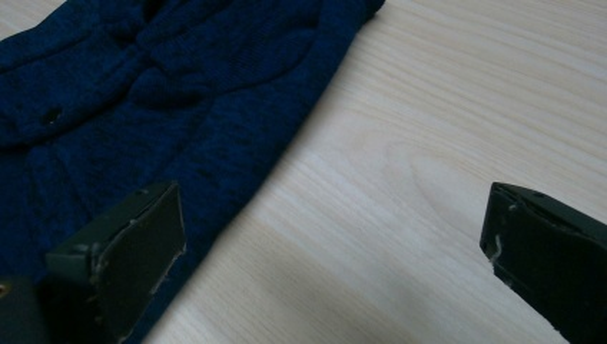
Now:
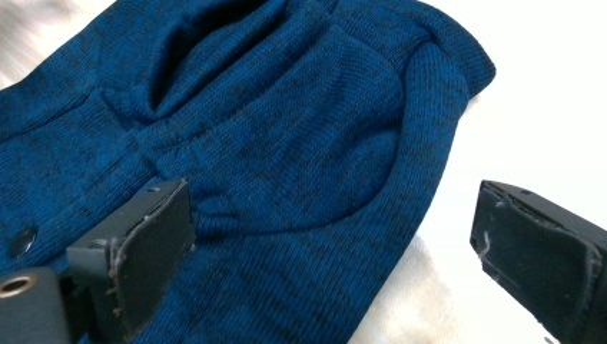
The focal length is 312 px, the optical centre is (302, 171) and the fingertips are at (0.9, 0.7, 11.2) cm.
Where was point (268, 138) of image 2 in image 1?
[229, 37]
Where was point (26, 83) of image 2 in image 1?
[40, 27]
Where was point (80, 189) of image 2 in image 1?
[93, 84]
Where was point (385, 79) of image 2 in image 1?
out of view
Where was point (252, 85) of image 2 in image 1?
[216, 1]
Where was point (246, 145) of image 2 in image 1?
[214, 41]
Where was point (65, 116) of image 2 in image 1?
[74, 46]
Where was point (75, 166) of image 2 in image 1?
[85, 76]
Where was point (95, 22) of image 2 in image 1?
out of view
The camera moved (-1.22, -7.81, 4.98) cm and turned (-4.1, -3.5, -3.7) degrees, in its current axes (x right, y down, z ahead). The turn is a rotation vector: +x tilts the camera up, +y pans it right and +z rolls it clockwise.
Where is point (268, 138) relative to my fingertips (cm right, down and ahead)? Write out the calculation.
Match in image 1: (229, 37)
Lens distortion: small
With the camera's turn undone = (229, 37) rotated by (4.1, 3.5, 3.7) degrees = (256, 7)
Shift in y = 7 − 138 = -131 px
Pixels from centre = 7 − 171 = -164 px
Depth = (focal length × move down − pixels from centre × move ahead) ÷ shift = (312 × (-7.81) − (-164) × 4.98) ÷ (-131) = (-2436.72 − (-816.72)) ÷ (-131) = -1620 ÷ (-131) = 12.4 cm
Right of the camera = (x − centre x) × depth ÷ focal length = (268 − 302) × 12.4 ÷ 312 = -1.4 cm
Down from the camera = (y − centre y) × depth ÷ focal length = (138 − 171) × 12.4 ÷ 312 = -1.3 cm
From the fingertips = (right, down, depth) − fingertips = (-1.4, -1.3, 12.4) − (0.9, 0.7, 11.2) = (-2.3, -2.0, 1.2) cm
Between the fingers? no
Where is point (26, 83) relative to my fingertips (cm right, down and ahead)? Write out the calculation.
Match in image 1: (40, 27)
Lens distortion: small
With the camera's turn undone = (40, 27) rotated by (4.1, 3.5, 3.7) degrees = (72, -9)
Shift in y = -9 − 83 = -92 px
Pixels from centre = -9 − 171 = -180 px
Depth = (focal length × move down − pixels from centre × move ahead) ÷ shift = (312 × (-7.81) − (-180) × 4.98) ÷ (-92) = (-2436.72 − (-896.4)) ÷ (-92) = -1540.32 ÷ (-92) = 16.7 cm
Right of the camera = (x − centre x) × depth ÷ focal length = (26 − 302) × 16.7 ÷ 312 = -14.8 cm
Down from the camera = (y − centre y) × depth ÷ focal length = (83 − 171) × 16.7 ÷ 312 = -4.7 cm
From the fingertips = (right, down, depth) − fingertips = (-14.8, -4.7, 16.7) − (0.9, 0.7, 11.2) = (-15.7, -5.4, 5.5) cm
Between the fingers? no
